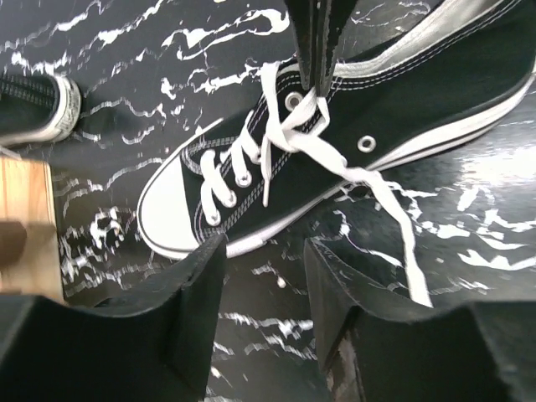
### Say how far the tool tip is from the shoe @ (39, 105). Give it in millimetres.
275 mm

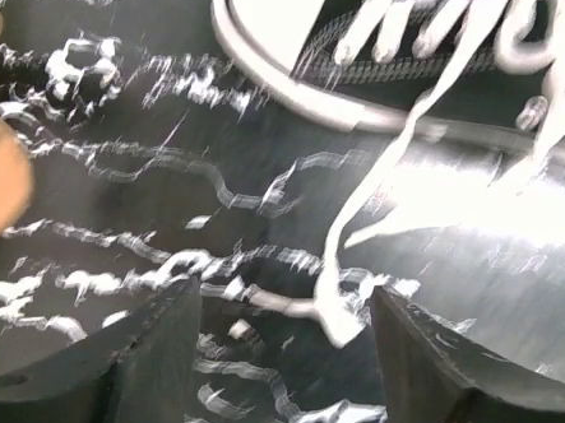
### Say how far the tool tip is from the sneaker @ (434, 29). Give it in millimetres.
124 mm

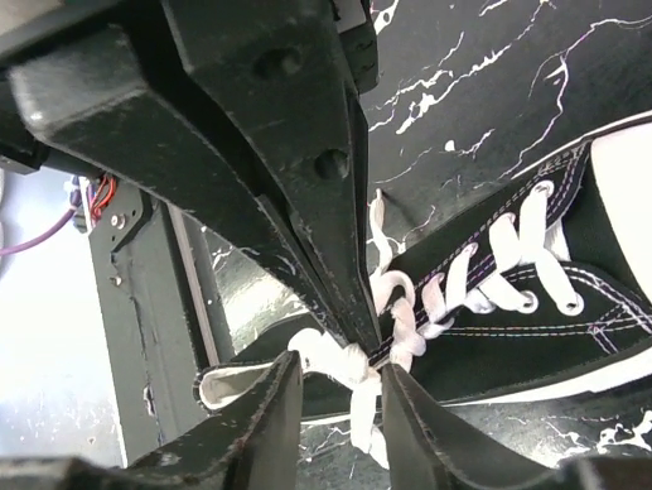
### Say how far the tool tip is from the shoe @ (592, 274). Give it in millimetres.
93 mm

